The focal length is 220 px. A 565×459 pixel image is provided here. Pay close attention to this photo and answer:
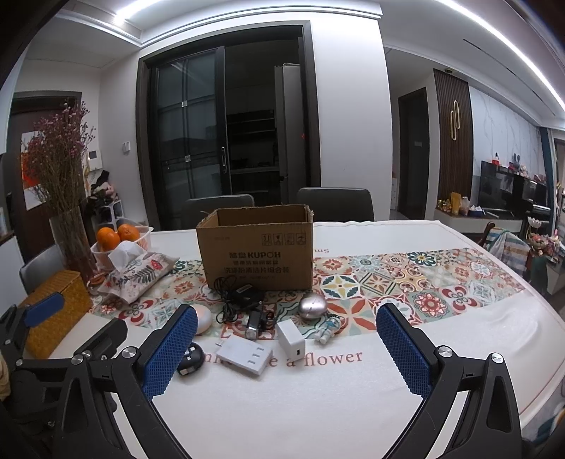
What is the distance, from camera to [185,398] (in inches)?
8.72

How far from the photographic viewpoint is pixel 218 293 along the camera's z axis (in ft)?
1.379

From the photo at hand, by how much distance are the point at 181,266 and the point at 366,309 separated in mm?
501

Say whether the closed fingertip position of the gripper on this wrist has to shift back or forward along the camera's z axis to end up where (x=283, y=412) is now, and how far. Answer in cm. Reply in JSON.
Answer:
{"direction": "forward", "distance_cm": 8.3}

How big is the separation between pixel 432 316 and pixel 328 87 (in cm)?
161.5

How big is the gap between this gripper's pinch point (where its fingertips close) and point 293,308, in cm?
29.3

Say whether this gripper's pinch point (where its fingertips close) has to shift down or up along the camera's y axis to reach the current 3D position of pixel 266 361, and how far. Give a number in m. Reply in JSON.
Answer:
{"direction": "down", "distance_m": 0.133}

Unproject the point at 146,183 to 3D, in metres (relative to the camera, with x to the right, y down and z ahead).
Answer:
(-1.261, -0.544, 1.623)

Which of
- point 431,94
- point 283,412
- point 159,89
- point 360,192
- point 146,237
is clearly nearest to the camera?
point 283,412

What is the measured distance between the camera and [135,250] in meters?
0.479

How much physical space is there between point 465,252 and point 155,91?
7.929 ft

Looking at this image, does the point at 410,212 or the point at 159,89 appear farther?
the point at 410,212

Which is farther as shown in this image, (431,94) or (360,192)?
(431,94)

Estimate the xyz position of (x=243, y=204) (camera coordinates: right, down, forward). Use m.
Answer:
(-0.184, -0.169, 0.931)

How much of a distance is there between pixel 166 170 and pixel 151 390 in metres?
2.052

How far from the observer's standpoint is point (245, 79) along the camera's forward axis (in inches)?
89.45

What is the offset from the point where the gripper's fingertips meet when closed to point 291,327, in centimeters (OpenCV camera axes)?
(0.8, 8.7, 17.3)

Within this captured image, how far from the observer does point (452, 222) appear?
201.9cm

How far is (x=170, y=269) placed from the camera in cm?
55.1

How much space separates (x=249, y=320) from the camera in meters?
0.343

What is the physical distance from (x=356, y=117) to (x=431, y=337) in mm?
1577

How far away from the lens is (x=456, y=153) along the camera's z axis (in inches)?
79.78

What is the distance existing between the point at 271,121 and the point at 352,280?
3398 mm

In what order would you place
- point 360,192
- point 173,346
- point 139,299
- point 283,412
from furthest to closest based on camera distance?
point 360,192 > point 139,299 > point 283,412 > point 173,346

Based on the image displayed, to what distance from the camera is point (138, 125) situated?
1387 millimetres

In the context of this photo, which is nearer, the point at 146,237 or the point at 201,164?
the point at 146,237

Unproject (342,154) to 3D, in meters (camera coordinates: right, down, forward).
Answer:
(0.427, -0.670, 1.503)
